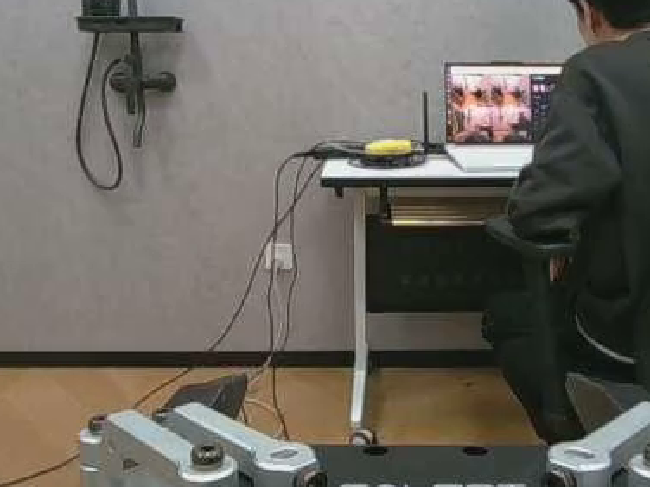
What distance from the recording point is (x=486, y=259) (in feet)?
6.288

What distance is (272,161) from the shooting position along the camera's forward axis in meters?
2.083

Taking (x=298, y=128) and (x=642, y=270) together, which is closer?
(x=642, y=270)

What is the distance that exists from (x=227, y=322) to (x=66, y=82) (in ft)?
2.893

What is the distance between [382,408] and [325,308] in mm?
386

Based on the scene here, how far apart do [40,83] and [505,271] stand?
4.863 feet

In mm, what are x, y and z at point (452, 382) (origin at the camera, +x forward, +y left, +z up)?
(2109, -401, -436)

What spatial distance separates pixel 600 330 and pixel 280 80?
122.3cm

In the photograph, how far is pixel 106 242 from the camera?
2.186 m

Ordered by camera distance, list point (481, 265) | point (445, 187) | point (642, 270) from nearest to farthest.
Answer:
point (642, 270) → point (445, 187) → point (481, 265)

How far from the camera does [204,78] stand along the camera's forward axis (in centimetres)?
202.9

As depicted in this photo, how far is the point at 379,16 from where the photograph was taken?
76.69 inches

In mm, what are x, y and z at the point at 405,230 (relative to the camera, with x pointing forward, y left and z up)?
(1910, -230, 38)

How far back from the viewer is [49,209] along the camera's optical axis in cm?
216.8

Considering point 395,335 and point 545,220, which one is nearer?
point 545,220

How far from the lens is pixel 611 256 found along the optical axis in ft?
3.663

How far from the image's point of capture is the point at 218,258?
2.175 meters

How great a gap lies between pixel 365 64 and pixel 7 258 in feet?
4.217

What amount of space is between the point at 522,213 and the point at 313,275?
1145mm

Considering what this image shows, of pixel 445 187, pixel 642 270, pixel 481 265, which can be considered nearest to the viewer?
pixel 642 270

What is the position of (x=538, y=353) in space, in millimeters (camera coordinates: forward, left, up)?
(1152, -371, -190)

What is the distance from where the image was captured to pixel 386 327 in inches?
86.49

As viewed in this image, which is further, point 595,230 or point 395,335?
point 395,335
